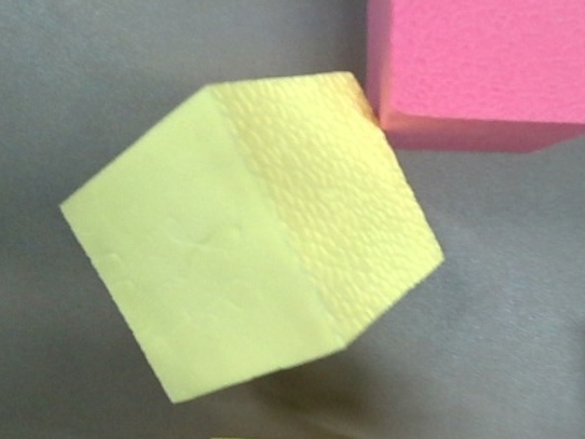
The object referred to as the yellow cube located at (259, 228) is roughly 84 mm long.
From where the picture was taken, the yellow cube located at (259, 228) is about 119 mm away.
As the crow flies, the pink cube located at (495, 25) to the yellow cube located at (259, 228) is 80 mm.
